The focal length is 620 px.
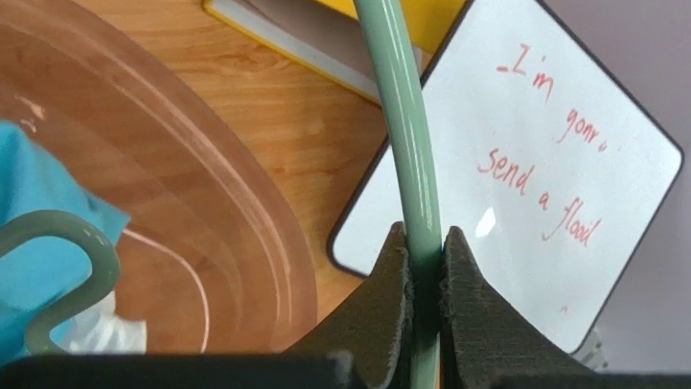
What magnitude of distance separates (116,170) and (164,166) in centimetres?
4.1

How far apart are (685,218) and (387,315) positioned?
0.786 metres

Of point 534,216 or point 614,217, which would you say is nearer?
point 534,216

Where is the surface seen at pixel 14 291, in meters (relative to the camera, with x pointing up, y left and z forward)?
(-0.044, 0.151, 0.314)

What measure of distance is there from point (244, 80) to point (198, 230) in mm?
174

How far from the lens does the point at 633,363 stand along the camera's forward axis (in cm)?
84.2

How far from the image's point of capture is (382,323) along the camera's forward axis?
90 mm

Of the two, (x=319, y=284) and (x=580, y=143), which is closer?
(x=319, y=284)

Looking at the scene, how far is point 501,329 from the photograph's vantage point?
3.41 inches

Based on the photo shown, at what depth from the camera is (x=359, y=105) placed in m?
0.651

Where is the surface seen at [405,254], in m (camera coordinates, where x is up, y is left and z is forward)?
(-0.012, -0.012, 0.123)

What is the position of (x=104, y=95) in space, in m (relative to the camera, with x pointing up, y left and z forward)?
(0.058, 0.136, 0.377)

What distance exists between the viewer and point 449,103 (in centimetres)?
53.7

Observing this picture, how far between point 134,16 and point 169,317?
231 mm

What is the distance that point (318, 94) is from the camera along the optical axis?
61.3 centimetres

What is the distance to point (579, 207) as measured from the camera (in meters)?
0.669

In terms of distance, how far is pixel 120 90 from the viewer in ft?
1.217

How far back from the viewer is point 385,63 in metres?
0.107

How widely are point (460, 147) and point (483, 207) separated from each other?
7.5 centimetres

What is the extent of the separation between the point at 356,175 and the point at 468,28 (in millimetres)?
186

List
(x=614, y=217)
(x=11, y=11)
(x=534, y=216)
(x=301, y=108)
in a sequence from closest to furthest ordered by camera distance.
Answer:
(x=11, y=11)
(x=301, y=108)
(x=534, y=216)
(x=614, y=217)

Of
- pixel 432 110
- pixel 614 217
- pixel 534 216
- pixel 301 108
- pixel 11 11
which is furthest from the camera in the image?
pixel 614 217

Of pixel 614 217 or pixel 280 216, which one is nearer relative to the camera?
pixel 280 216
